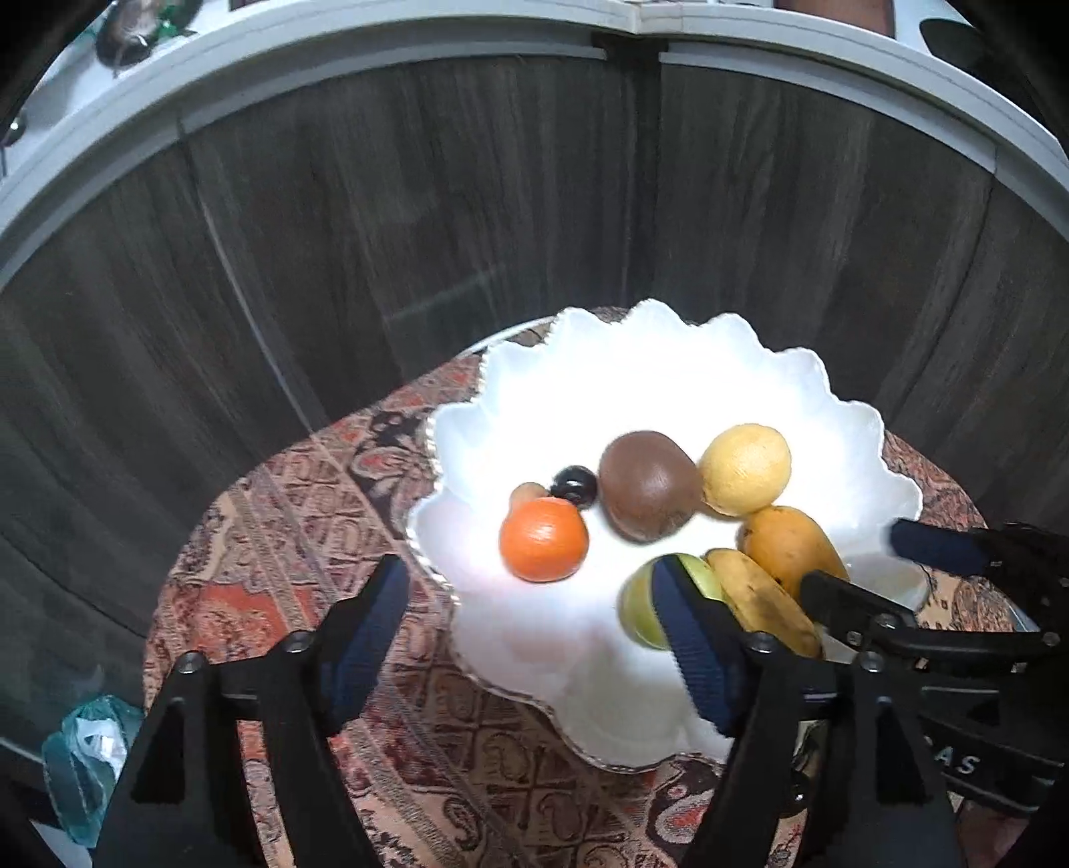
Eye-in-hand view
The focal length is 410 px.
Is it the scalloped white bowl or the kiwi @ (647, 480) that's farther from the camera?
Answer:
scalloped white bowl
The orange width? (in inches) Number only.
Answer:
1.7
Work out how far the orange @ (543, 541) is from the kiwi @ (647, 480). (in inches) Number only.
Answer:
2.3
